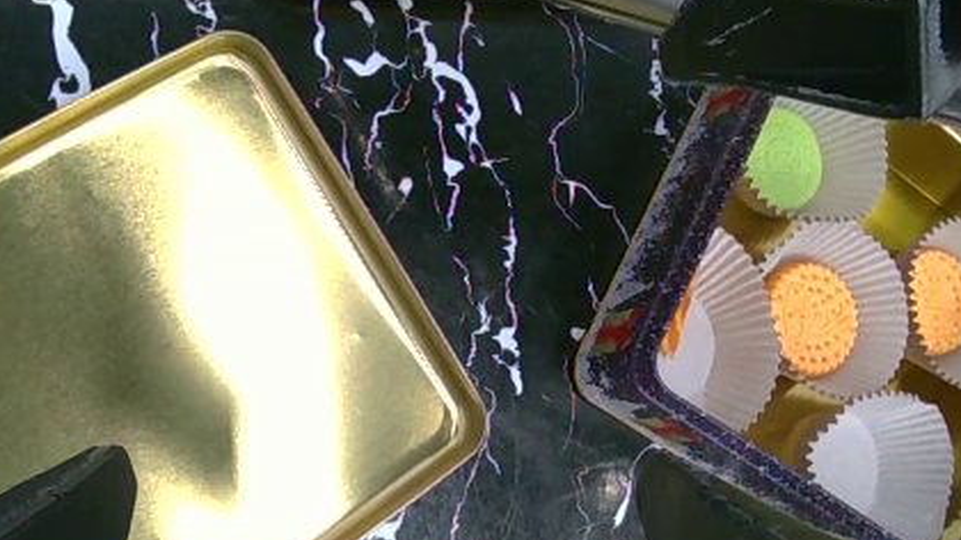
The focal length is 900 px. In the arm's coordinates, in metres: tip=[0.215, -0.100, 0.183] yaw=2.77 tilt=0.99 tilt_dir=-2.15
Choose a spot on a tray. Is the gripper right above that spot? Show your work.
Tray: at (159, 275)
Where the gripper would land: (242, 459)
Offset right in the image ≈ -0.031 m
Offset up in the image ≈ 0.063 m
Image right, in the arm's axes = (cos(yaw), sin(yaw)) = (cos(2.77), sin(2.77)) = (-0.932, 0.363)
Image up, in the arm's axes = (-sin(yaw), cos(yaw)) = (-0.363, -0.932)
Move = offset right × image right + offset up × image up = -0.031 × (-0.932, 0.363) + 0.063 × (-0.363, -0.932) = (0.006, -0.070) m
Goal = tip + move = (0.215, -0.100) + (0.006, -0.070) = (0.221, -0.170) m
Length of the move = √(0.006² + (-0.070)²) = 0.070 m
Lined up (within 0.02 m)? 0.070 ≥ 0.02, so no
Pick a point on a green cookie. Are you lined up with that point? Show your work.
Green cookie: at (785, 165)
Where the gripper would land: (242, 459)
Offset right in the image ≈ 0.223 m
Offset up in the image ≈ 0.125 m
Image right, in the arm's axes = (cos(yaw), sin(yaw)) = (cos(2.77), sin(2.77)) = (-0.932, 0.363)
Image up, in the arm's axes = (-sin(yaw), cos(yaw)) = (-0.363, -0.932)
Move = offset right × image right + offset up × image up = 0.223 × (-0.932, 0.363) + 0.125 × (-0.363, -0.932) = (-0.253, -0.036) m
Goal = tip + move = (0.215, -0.100) + (-0.253, -0.036) = (-0.038, -0.136) m
Length of the move = √((-0.253)² + (-0.036)²) = 0.256 m
Lined up (within 0.02 m)? 0.256 ≥ 0.02, so no
